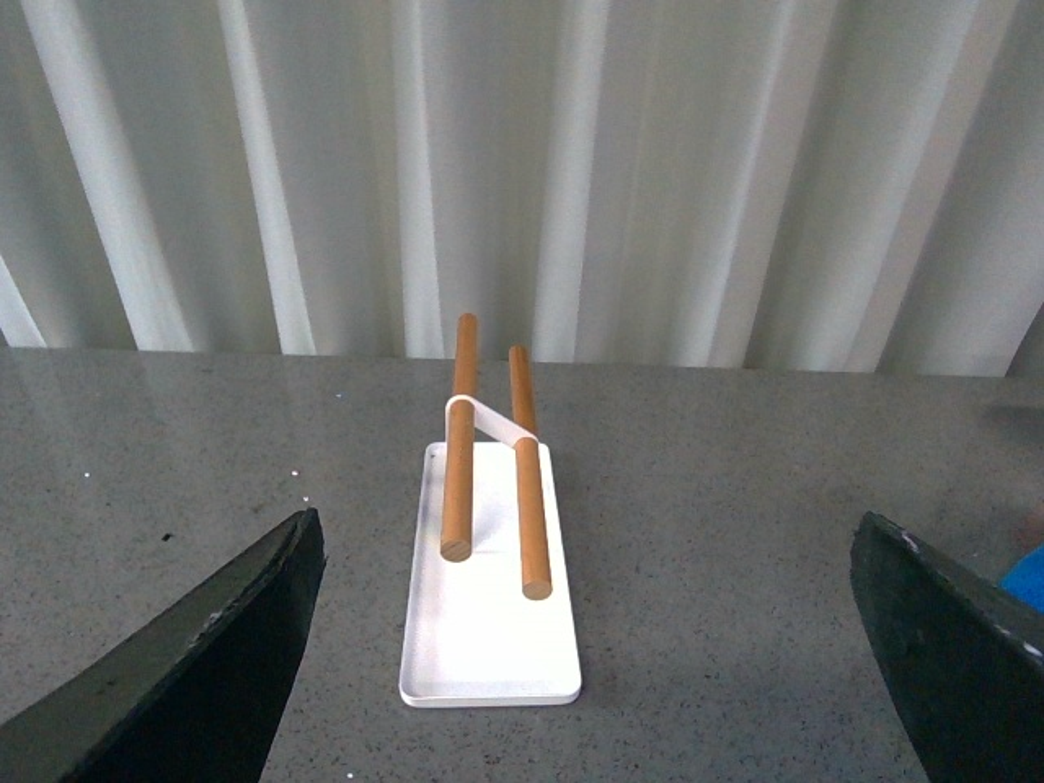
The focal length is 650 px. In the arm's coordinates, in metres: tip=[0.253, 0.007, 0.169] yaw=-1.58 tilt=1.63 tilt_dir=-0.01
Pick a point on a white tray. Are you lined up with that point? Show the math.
White tray: pixel (483, 645)
Where the gripper would land if it went straight down: below the picture
Gap right in the picture ≈ -0.025 m
Gap up in the picture ≈ 0.212 m
Picture right, in the arm's axes = (cos(yaw), sin(yaw)) = (cos(-1.58), sin(-1.58)) = (-0.009, -1.000)
Picture up, in the arm's axes = (-sin(yaw), cos(yaw)) = (1.000, -0.009)
Move = gap right × picture right + gap up × picture up = -0.025 × (-0.009, -1.000) + 0.212 × (1.000, -0.009) = (0.212, 0.023) m
New position = tip + move = (0.253, 0.007) + (0.212, 0.023) = (0.465, 0.030) m
Length of the move = √(0.212² + 0.023²) = 0.213 m
Lined up (within 0.02 m)? 0.213 ≥ 0.02, so no
